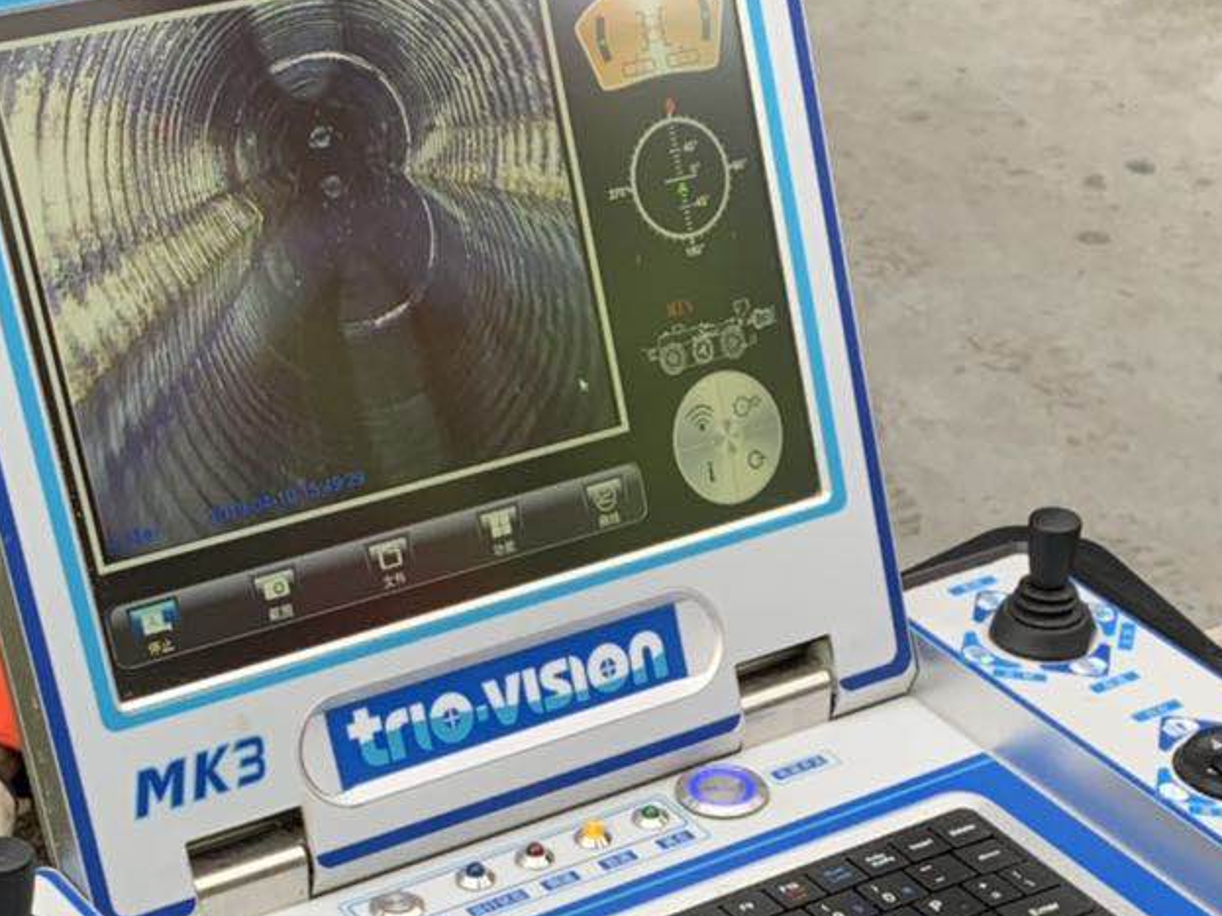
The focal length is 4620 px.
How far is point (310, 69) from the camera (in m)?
1.576
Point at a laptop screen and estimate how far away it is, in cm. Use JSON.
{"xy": [397, 275], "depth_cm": 160.6}
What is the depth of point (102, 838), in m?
1.576
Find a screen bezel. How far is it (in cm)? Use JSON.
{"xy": [18, 444], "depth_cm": 154.0}
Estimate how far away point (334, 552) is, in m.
1.619
